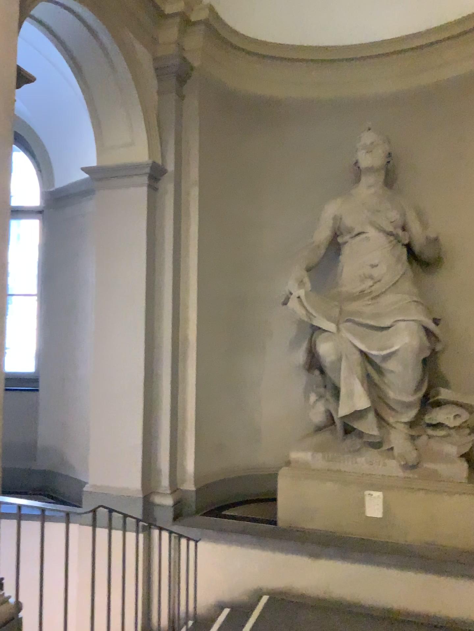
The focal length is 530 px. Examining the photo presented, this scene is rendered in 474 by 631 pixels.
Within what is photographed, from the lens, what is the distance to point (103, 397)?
15.8 feet

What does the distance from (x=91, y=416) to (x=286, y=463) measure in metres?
1.83

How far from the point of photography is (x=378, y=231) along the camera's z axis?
16.1 ft

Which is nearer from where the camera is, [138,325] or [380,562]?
[380,562]

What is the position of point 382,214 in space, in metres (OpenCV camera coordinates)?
(1.38, -0.89, 4.96)

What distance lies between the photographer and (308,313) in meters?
4.53

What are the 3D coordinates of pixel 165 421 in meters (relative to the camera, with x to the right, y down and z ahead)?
(-0.65, 1.04, 4.84)

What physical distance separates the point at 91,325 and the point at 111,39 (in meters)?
2.48

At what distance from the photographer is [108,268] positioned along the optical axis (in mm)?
4883

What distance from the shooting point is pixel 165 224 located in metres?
4.93

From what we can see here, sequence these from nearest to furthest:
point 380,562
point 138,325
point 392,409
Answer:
point 380,562, point 392,409, point 138,325

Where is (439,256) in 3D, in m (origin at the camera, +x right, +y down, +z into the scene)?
(1.81, -0.47, 4.69)

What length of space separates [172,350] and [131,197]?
1.47 meters

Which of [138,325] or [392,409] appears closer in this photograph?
[392,409]

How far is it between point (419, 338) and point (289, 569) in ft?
7.08

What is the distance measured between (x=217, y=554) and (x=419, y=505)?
1724 mm

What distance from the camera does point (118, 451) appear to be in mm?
4715

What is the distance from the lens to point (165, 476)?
4.80m

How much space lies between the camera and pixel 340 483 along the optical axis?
4.43 m

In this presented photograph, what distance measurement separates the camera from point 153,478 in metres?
4.73

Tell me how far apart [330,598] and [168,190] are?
3.80 metres

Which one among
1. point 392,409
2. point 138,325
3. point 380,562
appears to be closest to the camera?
point 380,562
